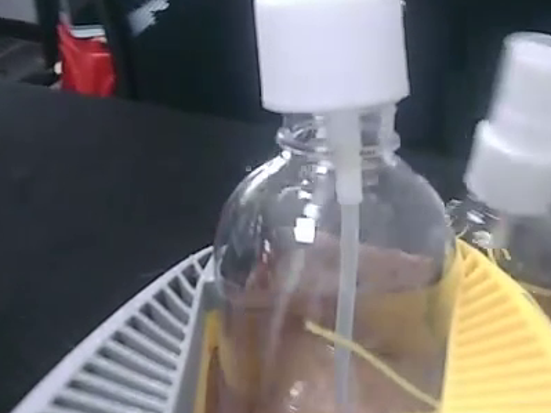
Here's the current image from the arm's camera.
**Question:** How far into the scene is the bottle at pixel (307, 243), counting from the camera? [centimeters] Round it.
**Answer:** approx. 10 centimeters

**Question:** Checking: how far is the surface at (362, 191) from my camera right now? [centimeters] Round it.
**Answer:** approx. 10 centimeters

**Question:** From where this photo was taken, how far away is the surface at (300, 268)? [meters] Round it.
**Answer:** approx. 0.10 meters

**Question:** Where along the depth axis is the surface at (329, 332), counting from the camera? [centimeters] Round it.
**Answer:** approx. 10 centimeters

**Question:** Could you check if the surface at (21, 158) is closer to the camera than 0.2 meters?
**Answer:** nope

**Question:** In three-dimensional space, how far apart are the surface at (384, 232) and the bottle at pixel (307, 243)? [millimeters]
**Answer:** approx. 13 millimeters

